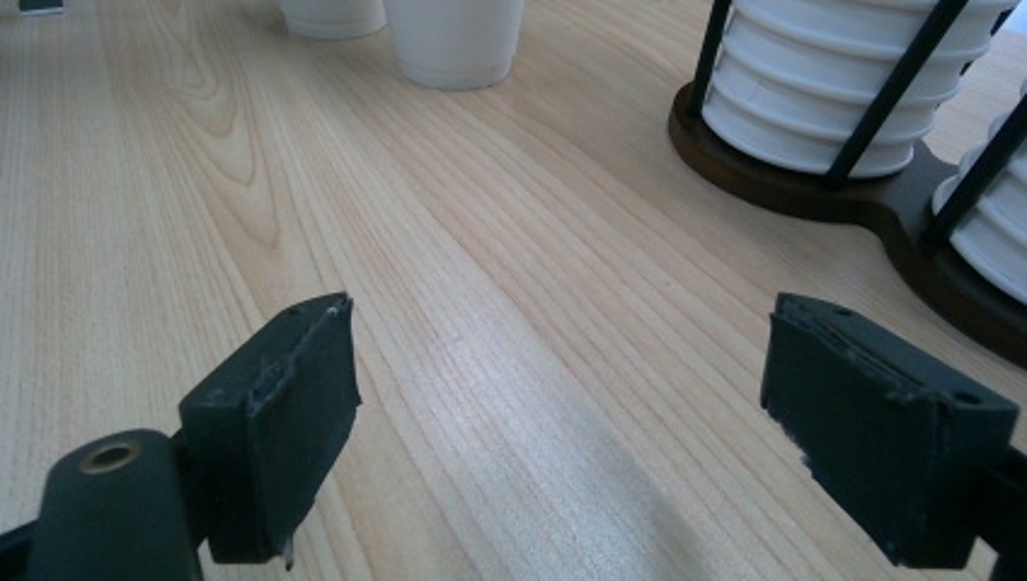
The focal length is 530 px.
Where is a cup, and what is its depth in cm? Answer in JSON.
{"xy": [454, 35], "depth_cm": 24.0}
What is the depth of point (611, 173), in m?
0.217
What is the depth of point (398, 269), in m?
0.172
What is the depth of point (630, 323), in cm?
16.1
